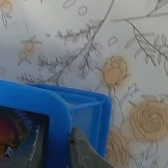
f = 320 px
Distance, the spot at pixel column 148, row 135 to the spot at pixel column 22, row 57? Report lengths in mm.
Roughly 106mm.
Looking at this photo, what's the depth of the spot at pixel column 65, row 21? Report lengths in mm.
Roughly 224mm.
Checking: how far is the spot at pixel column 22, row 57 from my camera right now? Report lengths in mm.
Roughly 236mm.
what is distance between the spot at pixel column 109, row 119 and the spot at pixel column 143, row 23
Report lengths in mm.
Roughly 65mm.
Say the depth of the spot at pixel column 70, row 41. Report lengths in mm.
Roughly 222mm.
